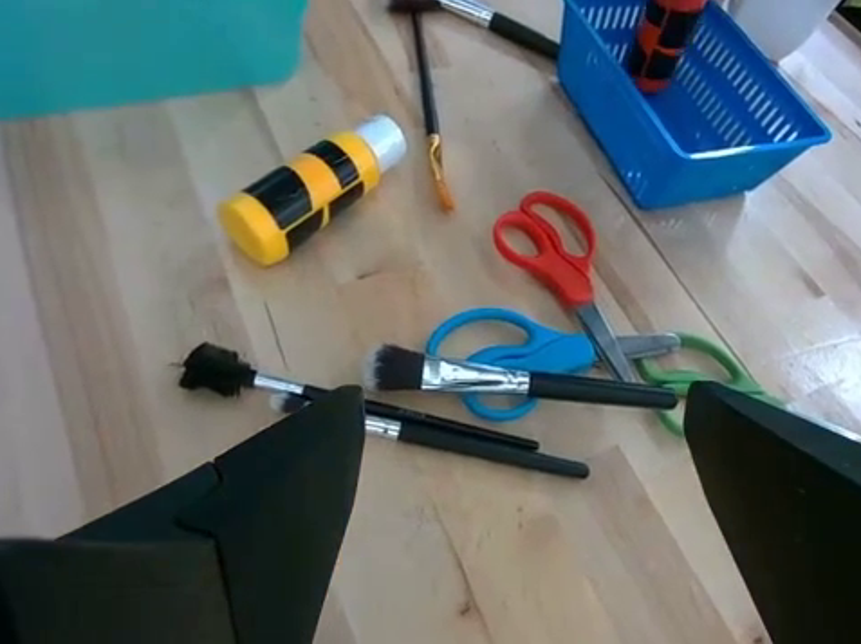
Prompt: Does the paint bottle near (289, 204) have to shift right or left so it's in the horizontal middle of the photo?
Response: Right

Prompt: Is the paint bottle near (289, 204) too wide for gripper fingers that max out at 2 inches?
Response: No

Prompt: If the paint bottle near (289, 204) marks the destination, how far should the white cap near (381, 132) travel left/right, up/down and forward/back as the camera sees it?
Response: 1.4 inches to the left / 1.7 inches down / 1.5 inches back

